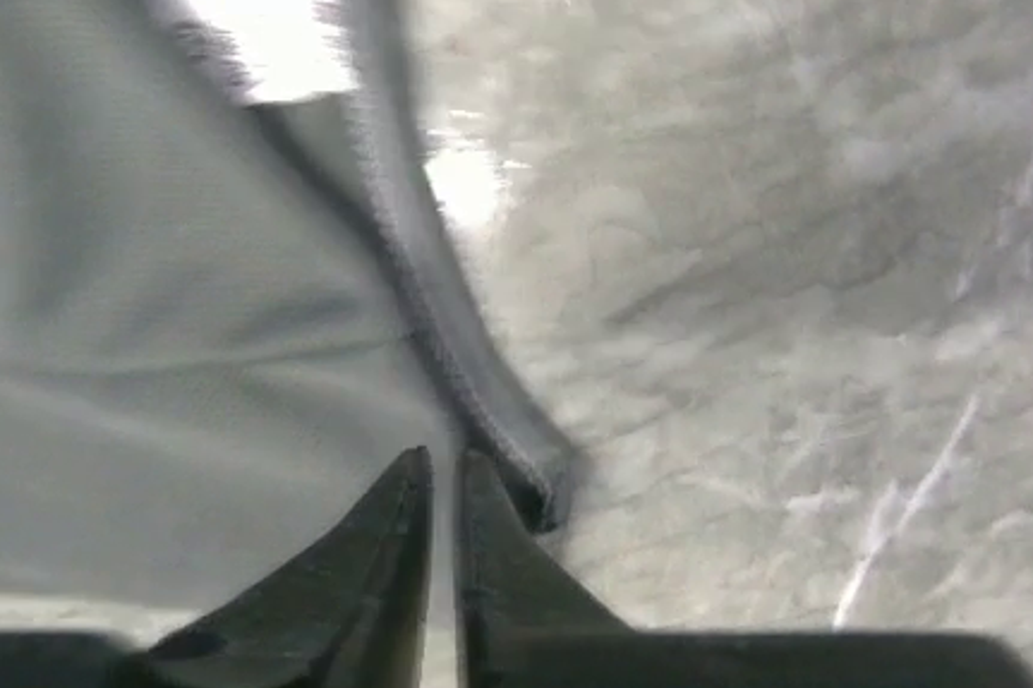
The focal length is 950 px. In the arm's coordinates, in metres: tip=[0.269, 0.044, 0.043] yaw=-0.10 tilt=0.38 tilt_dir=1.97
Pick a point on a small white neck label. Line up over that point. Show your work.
Small white neck label: pixel (255, 17)
Going straight down, the gripper lands at: (482, 362)
Offset right in the picture ≈ -0.036 m
Offset up in the picture ≈ 0.062 m
Picture right, in the arm's axes = (cos(yaw), sin(yaw)) = (cos(-0.10), sin(-0.10)) = (0.995, -0.100)
Picture up, in the arm's axes = (-sin(yaw), cos(yaw)) = (0.100, 0.995)
Move = offset right · picture right + offset up · picture up = -0.036 · (0.995, -0.100) + 0.062 · (0.100, 0.995) = (-0.030, 0.065) m
New position = tip + move = (0.269, 0.044) + (-0.030, 0.065) = (0.239, 0.109) m
Length of the move = √((-0.030)² + 0.065²) = 0.072 m
Already lined up (within 0.02 m)? 0.072 ≥ 0.02, so no
